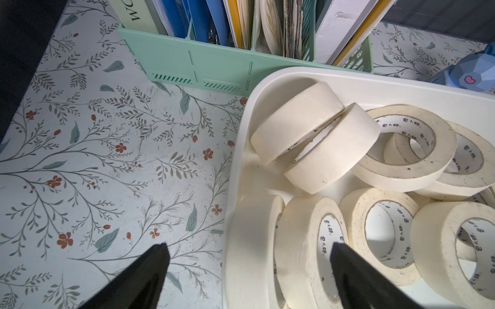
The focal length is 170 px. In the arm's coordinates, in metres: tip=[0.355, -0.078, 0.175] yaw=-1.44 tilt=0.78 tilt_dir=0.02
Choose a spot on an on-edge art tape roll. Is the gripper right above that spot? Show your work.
On-edge art tape roll: at (312, 226)
Going straight down, the gripper lands at: (240, 238)
Gap right in the picture ≈ 0.069 m
Gap up in the picture ≈ 0.006 m
Picture right, in the arm's axes = (cos(yaw), sin(yaw)) = (cos(-1.44), sin(-1.44)) = (0.130, -0.991)
Picture up, in the arm's axes = (-sin(yaw), cos(yaw)) = (0.991, 0.130)
Move = gap right × picture right + gap up × picture up = 0.069 × (0.130, -0.991) + 0.006 × (0.991, 0.130) = (0.015, -0.068) m
New position = tip + move = (0.355, -0.078) + (0.015, -0.068) = (0.370, -0.146) m
Length of the move = √(0.015² + (-0.068)²) = 0.070 m
Lined up (within 0.02 m)? 0.070 ≥ 0.02, so no
